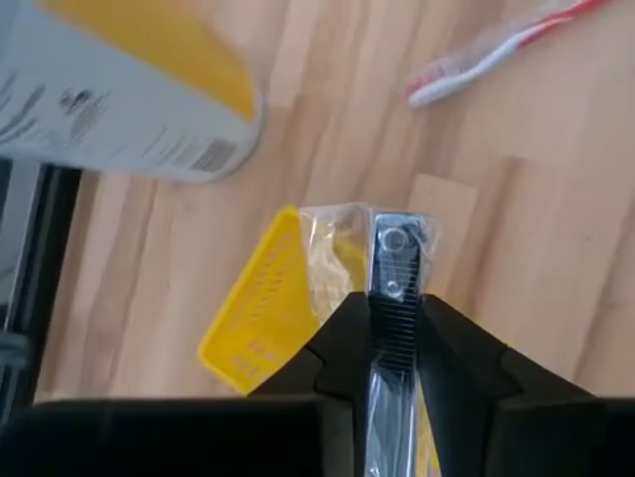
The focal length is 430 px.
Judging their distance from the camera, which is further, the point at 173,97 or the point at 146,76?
the point at 173,97

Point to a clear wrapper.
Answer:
(389, 270)

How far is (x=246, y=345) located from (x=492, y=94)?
0.23 metres

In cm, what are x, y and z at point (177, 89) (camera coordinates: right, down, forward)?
(-6.5, -7.0, 20.8)

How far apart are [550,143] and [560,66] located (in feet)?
0.16

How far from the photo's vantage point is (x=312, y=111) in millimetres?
299

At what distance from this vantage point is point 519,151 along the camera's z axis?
265mm

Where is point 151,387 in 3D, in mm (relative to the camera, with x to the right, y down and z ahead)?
(-128, 116, 343)

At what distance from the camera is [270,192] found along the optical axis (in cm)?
31.0

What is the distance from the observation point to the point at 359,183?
29.3cm

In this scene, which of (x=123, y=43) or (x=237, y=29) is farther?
(x=237, y=29)

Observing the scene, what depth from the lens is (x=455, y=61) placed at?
27.3 cm

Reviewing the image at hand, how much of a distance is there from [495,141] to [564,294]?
10.9 cm

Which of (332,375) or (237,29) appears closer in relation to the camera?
(332,375)

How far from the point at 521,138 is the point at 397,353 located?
0.686 feet

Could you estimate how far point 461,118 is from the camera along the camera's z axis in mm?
274

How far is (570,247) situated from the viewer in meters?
0.26

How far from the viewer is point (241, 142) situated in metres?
0.29
